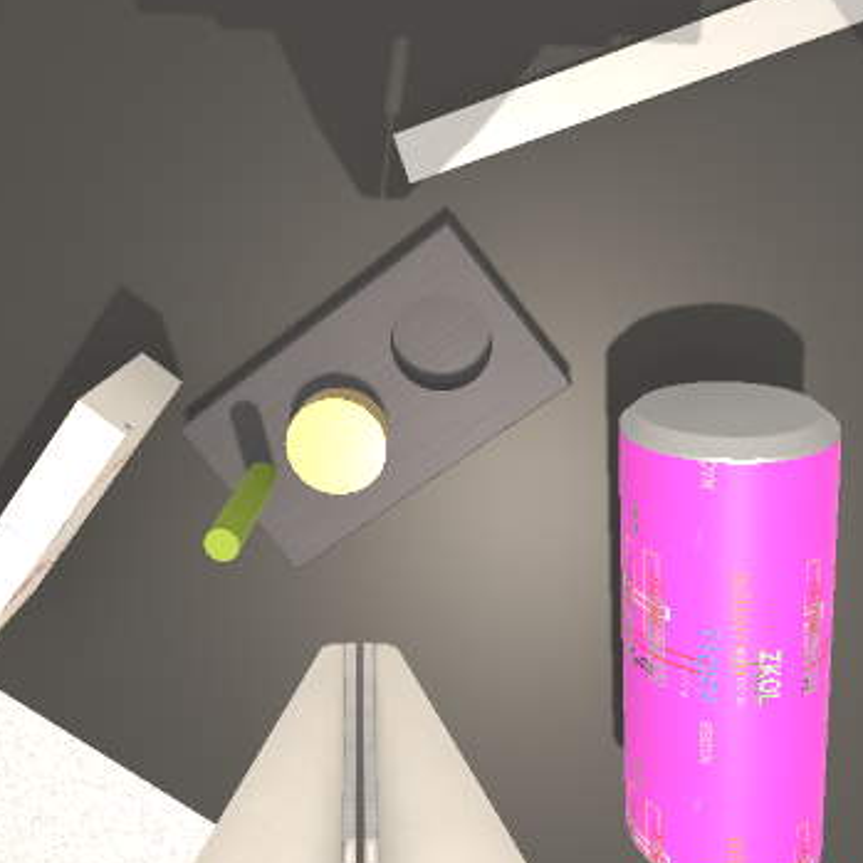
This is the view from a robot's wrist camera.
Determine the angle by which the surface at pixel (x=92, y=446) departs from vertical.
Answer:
89°
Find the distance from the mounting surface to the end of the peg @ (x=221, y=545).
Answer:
4.6 cm
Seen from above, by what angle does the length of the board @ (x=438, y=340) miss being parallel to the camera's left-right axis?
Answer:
37°
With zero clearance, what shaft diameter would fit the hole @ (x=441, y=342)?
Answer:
2.9 cm
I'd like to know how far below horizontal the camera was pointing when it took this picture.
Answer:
70°
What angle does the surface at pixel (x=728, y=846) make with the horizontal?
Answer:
9°
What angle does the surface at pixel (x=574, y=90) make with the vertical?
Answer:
90°
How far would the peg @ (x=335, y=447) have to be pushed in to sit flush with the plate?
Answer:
1.1 cm
